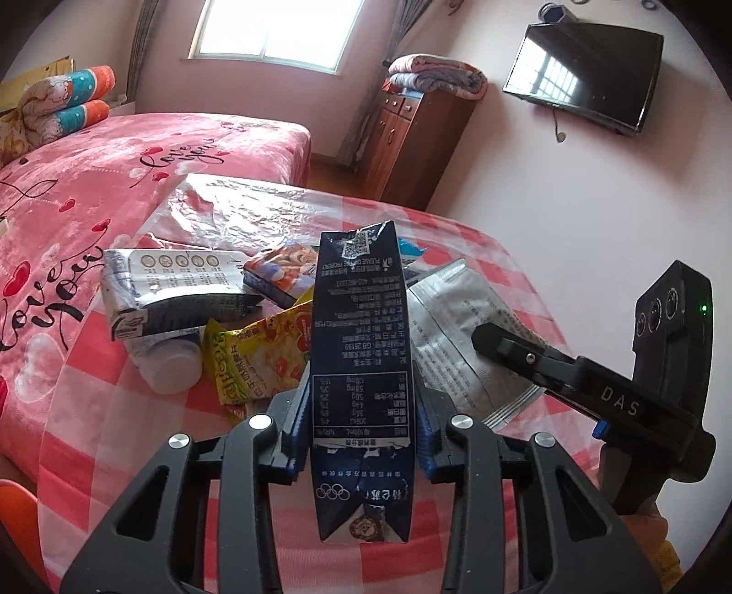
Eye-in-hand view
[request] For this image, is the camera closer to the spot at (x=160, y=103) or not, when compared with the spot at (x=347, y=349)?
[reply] No
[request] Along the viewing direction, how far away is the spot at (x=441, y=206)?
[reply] About 150.1 centimetres
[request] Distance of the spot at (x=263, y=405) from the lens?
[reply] About 15.6 centimetres
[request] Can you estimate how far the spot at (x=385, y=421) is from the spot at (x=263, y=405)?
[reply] About 9.8 centimetres
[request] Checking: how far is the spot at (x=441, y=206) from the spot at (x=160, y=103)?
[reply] About 263.6 centimetres
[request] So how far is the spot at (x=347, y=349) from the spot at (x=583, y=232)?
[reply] About 90.4 centimetres
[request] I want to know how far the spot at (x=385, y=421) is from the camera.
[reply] About 9.0 centimetres
